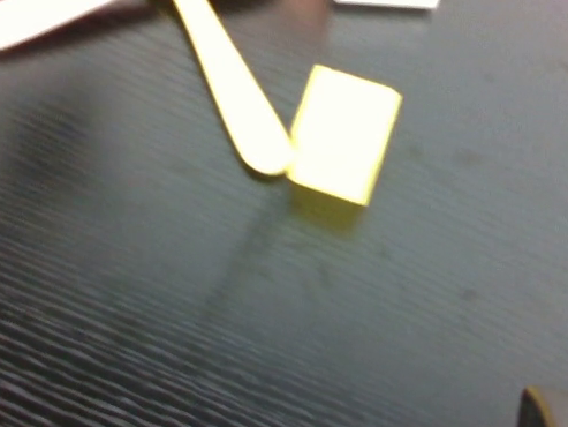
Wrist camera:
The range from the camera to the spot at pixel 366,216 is 0.308 m.
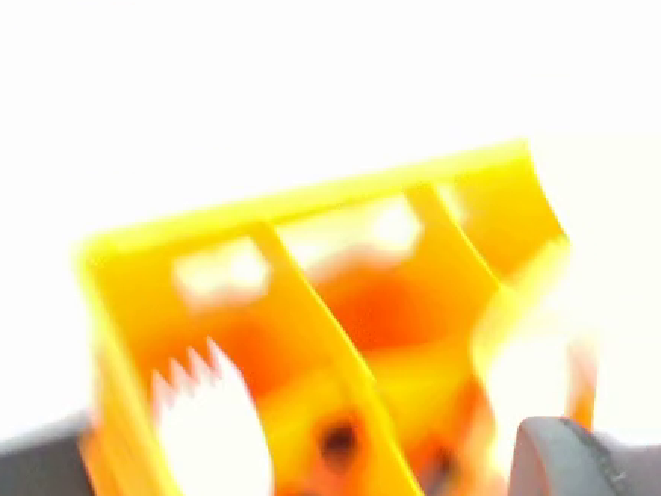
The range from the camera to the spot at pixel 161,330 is 0.342 m.
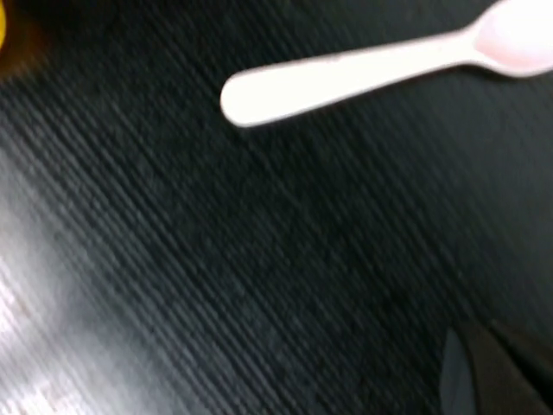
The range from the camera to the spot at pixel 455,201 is 0.237 m.
